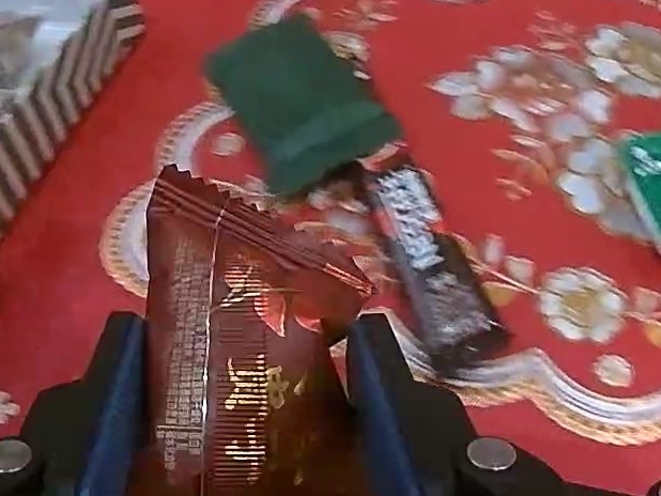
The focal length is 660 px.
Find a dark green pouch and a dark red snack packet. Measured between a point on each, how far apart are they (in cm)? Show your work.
Dark green pouch: pixel (311, 117), depth ≈ 24.3 cm
Dark red snack packet: pixel (246, 479), depth ≈ 9.4 cm
Offset in the image plane ≈ 7.0 cm
Depth offset = 24.3 - 9.4 = 14.9 cm
Straight-line distance = sqrt(offset in the image plane^2 + depth offset^2) = sqrt(7.0^2 + 14.9^2) = 16.5 cm
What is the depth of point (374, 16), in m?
0.307
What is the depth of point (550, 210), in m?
0.218
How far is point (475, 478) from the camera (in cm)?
6.9
